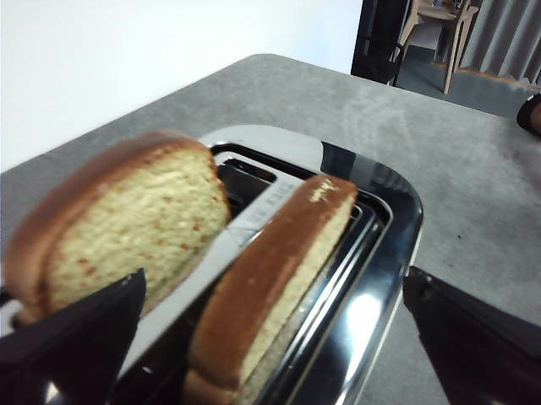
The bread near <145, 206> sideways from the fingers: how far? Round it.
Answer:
2 in left
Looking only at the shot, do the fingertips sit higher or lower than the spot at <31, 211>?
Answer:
lower
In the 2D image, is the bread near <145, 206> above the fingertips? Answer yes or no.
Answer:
yes
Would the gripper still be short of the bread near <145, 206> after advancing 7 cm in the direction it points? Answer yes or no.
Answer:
no
